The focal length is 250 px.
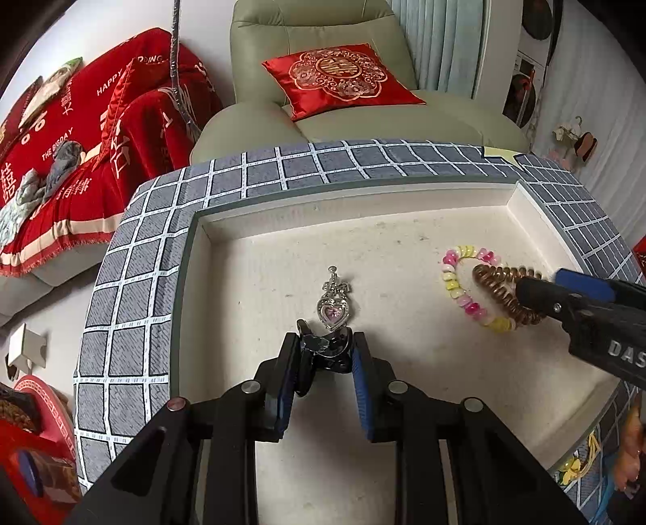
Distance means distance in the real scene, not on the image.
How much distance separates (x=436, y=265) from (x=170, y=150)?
27.13 inches

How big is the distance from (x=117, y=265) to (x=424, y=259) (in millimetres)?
260

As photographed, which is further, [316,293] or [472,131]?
[472,131]

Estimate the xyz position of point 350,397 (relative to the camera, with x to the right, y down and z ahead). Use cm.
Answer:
(1.2, 6.1, 11.5)

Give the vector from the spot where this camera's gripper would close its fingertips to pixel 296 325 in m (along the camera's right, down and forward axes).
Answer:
(-0.016, -0.007, 0.007)

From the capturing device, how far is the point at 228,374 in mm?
123

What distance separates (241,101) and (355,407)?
104.1 centimetres

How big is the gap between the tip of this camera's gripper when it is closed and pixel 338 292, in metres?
0.029

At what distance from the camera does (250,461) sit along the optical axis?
0.048 m

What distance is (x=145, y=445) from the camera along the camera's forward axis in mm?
43

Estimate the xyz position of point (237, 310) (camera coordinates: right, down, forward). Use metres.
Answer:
(-0.054, 0.021, 0.145)

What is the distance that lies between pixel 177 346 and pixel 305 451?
81mm

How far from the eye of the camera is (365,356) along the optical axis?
9.4cm

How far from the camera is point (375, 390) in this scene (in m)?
0.074

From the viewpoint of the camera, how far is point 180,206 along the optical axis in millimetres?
216

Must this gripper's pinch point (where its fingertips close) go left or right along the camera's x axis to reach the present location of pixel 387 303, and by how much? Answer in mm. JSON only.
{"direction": "right", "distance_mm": 37}

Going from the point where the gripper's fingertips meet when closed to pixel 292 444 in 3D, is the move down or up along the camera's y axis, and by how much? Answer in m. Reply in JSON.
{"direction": "down", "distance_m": 0.049}

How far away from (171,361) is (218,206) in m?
0.106

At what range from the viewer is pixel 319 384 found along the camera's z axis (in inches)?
4.72

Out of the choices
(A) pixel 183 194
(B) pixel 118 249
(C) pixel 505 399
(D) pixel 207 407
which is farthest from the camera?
(A) pixel 183 194

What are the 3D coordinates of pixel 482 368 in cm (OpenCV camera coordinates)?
(9.1, 5.4, 11.8)

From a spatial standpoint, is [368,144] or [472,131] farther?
[472,131]

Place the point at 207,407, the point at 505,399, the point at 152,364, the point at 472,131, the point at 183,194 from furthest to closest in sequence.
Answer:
1. the point at 472,131
2. the point at 183,194
3. the point at 152,364
4. the point at 505,399
5. the point at 207,407

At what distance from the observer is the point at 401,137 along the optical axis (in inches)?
18.82

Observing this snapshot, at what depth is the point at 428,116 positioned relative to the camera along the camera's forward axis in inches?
21.42

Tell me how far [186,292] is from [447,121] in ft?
2.386

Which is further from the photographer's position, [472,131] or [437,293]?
[472,131]
